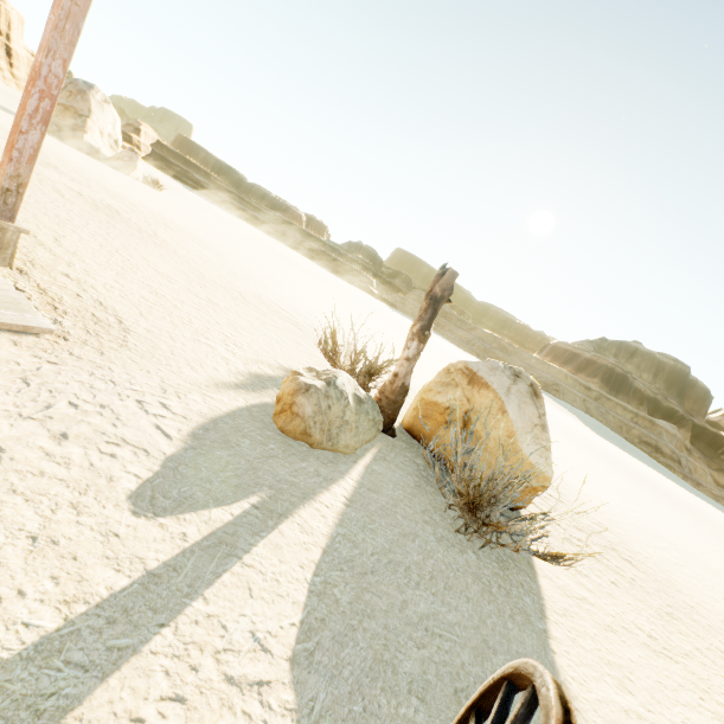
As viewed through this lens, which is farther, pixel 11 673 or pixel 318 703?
pixel 318 703

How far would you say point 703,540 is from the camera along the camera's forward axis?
12949mm

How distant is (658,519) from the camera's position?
38.8 ft

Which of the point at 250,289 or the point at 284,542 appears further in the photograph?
the point at 250,289

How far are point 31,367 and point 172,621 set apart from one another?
202cm

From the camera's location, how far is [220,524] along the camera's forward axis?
2169 mm

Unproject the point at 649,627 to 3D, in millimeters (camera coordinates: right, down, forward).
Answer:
(3091, 2855, 4095)

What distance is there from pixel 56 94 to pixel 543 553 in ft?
19.3

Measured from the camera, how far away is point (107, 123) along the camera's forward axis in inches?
965

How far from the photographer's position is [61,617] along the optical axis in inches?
53.4

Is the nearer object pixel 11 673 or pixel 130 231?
pixel 11 673

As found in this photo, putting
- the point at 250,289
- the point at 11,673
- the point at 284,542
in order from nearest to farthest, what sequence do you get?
1. the point at 11,673
2. the point at 284,542
3. the point at 250,289

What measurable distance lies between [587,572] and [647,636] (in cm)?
77

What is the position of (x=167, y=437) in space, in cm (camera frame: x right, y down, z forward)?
(-136, 53, 262)

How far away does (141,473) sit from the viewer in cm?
219

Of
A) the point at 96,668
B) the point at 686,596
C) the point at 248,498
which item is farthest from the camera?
the point at 686,596

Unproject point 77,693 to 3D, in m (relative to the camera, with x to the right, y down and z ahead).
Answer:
(-0.92, 1.07, 1.20)

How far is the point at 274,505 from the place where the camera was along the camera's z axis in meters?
2.58

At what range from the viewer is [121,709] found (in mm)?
1223

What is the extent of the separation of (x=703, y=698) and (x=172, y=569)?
4621 millimetres

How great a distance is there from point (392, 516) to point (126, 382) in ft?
8.09

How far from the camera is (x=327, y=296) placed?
73.8 ft

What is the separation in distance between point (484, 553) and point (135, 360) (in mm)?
3669
